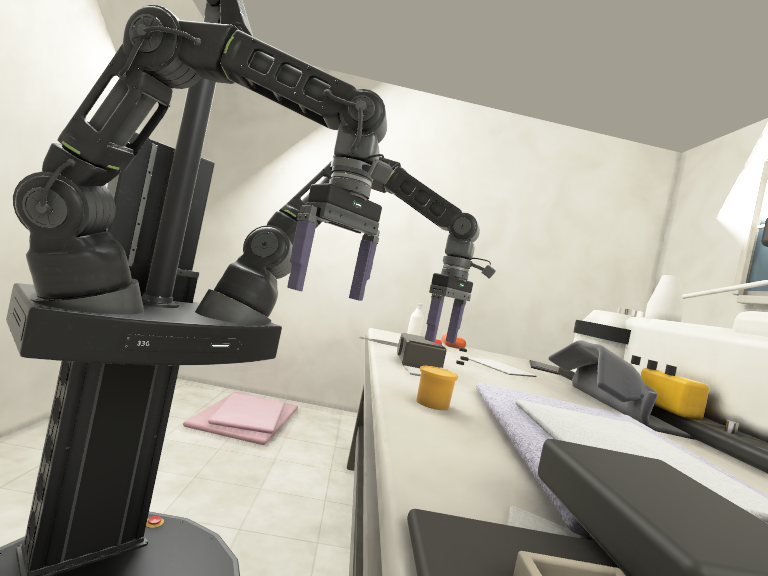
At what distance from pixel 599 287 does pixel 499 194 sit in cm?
111.8

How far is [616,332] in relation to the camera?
161.3 cm

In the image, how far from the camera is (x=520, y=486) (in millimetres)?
584

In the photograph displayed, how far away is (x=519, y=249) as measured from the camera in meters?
3.185

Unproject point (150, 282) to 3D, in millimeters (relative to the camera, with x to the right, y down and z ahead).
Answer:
(-505, -12, 854)

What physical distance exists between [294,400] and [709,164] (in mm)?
3612

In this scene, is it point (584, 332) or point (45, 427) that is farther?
point (45, 427)

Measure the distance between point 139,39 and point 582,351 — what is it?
155.9cm

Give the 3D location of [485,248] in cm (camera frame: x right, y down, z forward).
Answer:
(81.5, -31.7, 317.1)

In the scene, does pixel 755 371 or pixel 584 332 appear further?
pixel 584 332

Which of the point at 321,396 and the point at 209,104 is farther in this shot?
the point at 321,396

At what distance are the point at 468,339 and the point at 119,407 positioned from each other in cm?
259.9

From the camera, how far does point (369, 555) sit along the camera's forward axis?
0.442m

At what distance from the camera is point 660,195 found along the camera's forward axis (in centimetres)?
323.7

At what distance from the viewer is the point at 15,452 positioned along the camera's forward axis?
1.706m

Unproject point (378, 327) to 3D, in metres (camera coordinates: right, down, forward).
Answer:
(-0.044, 0.314, 3.138)

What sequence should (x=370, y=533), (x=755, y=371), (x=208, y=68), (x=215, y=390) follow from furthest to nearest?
1. (x=215, y=390)
2. (x=755, y=371)
3. (x=208, y=68)
4. (x=370, y=533)

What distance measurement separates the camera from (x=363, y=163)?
1.872ft

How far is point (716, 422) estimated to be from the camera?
1202 millimetres

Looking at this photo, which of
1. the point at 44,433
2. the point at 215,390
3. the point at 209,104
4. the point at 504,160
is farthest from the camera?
the point at 504,160

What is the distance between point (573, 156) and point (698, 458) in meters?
2.890

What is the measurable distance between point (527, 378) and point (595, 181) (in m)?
2.312

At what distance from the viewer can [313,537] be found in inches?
61.45
